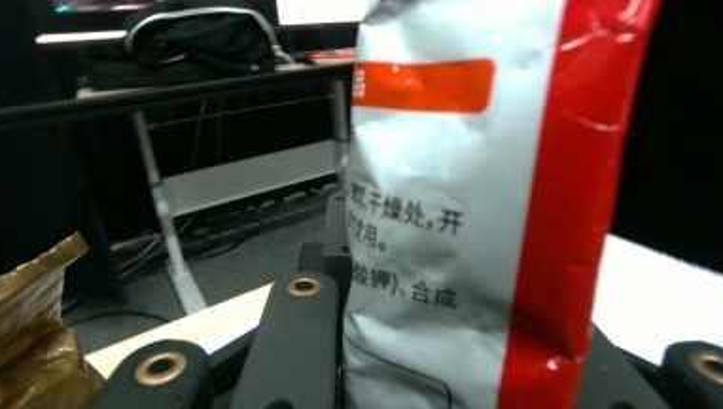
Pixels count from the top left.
[request] For the log: distance between the red-and-white snack bag @ (x=487, y=205) and the spot at pixel (x=192, y=52)?
[reply] 103.9 cm
[request] Quick check: how far is the spot at pixel (x=154, y=266) from the spot at pixel (x=86, y=112)?
[reply] 97.9 cm
[request] Checking: how far is the red-and-white snack bag @ (x=487, y=205) from my camera right now?
[reply] 5.8 cm
[request] Quick one: the spot at pixel (x=282, y=373) or the spot at pixel (x=216, y=19), which is farther out from the camera?
[reply] the spot at pixel (x=216, y=19)
[request] nearer the camera? the spot at pixel (x=405, y=88) or the spot at pixel (x=86, y=112)
[reply] the spot at pixel (x=405, y=88)
[request] Estimate depth: the spot at pixel (x=154, y=266).
[reply] 163.8 cm
[request] From this vantage point, how far off is the spot at pixel (x=192, y=52)?
[reply] 94.3 cm
